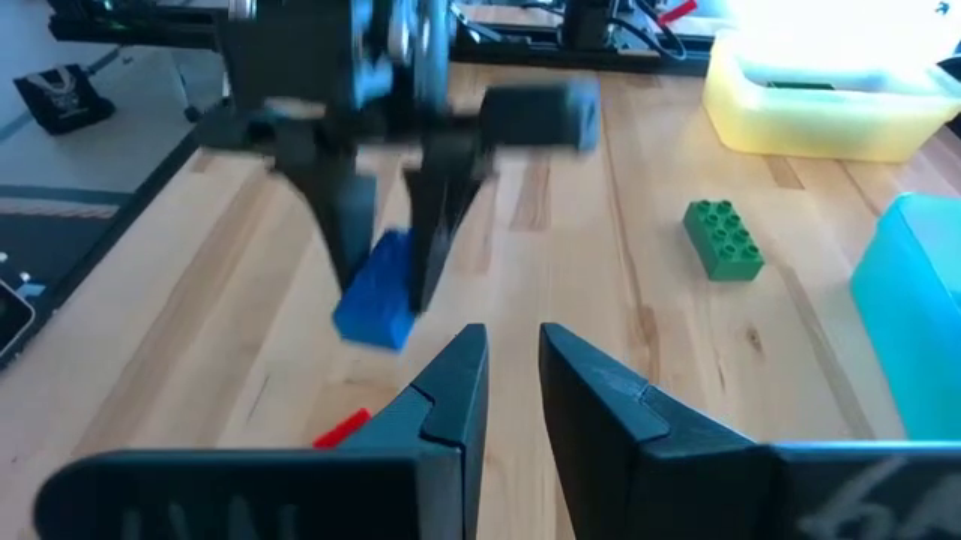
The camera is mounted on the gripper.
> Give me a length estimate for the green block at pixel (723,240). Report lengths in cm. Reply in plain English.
Best guess, 6.3 cm.
